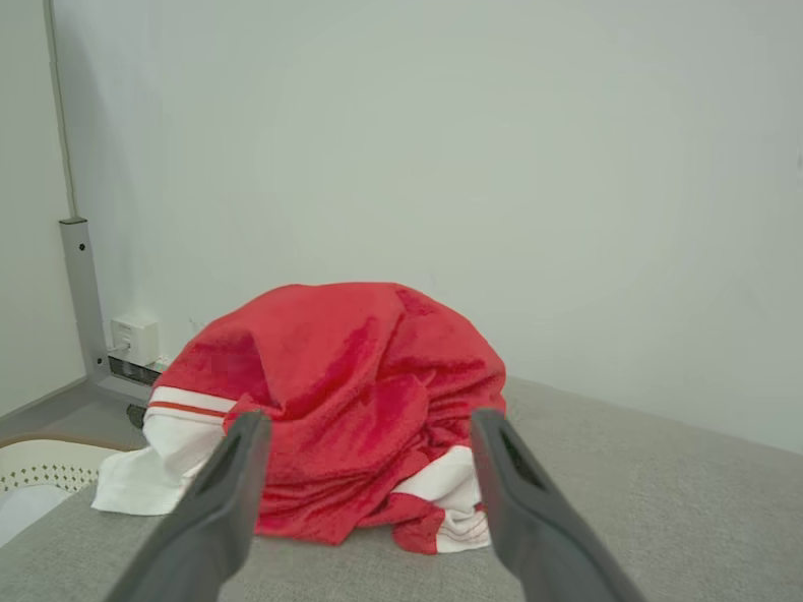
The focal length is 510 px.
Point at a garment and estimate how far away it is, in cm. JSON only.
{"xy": [369, 369], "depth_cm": 27.2}
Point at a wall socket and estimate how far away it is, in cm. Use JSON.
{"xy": [134, 330], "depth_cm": 100.8}
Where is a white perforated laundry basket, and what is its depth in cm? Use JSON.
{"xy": [39, 458], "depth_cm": 69.9}
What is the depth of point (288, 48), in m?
0.71
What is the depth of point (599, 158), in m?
0.62
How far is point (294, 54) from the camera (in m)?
0.71
